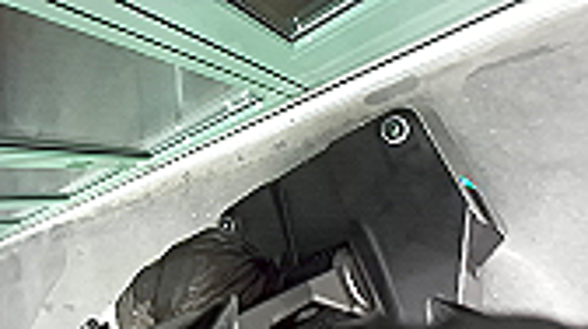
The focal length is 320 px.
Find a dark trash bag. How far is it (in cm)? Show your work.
Location: (211, 267)
Opposite edges: (129, 289), (266, 259)
Apparent size = √((266 − 129)² + (289 − 259)²) = 140 px
Physical size ≈ 24.8 cm
Distance = focal length × physical size / apparent size = 320 × 24.8 / 140 = 56.7 cm
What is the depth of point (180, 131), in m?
1.291
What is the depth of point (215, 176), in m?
1.319
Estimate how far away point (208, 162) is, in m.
1.346
